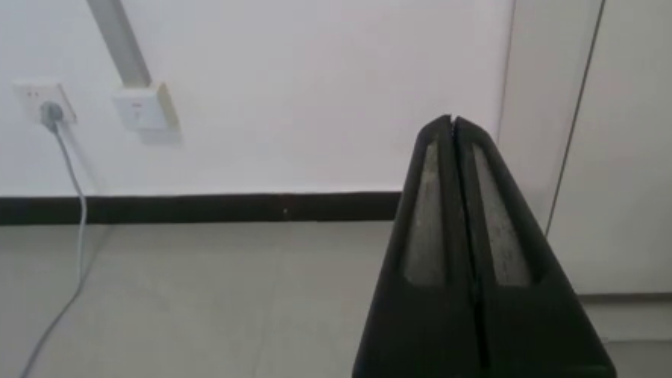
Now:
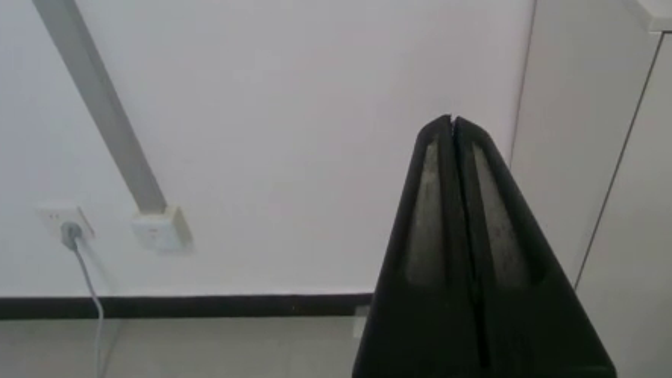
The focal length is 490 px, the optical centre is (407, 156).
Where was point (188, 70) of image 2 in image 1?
out of view
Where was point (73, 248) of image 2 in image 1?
[53, 130]
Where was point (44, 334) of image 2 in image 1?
[27, 240]
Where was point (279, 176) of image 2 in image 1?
[268, 41]
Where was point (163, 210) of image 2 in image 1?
[147, 83]
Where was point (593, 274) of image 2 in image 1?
[602, 43]
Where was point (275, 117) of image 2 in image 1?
out of view
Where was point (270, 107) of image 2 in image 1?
out of view
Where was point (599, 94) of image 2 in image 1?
out of view
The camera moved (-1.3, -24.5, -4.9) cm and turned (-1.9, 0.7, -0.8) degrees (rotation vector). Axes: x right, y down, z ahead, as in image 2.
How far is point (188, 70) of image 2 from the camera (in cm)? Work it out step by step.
Same point in image 1: out of view, so can't triangulate
Estimated depth: about 69.3 cm
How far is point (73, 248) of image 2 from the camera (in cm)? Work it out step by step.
Same point in image 1: (53, 130)
Lens distortion: small
Without the rotation = (53, 130) rotated by (1.9, -0.7, 0.8) degrees = (43, 108)
Disparity in y = 108 - 248 = -140 px
Pixels from centre = 108 - 156 = -48 px
Depth = (focal length * move down - pixels from centre * move ahead) / disparity = (490 * (-24.5) - (-48) * (-4.9)) / (-140) = (-12005 - 235.2) / (-140) = -12240.2 / (-140) = 87.4 cm
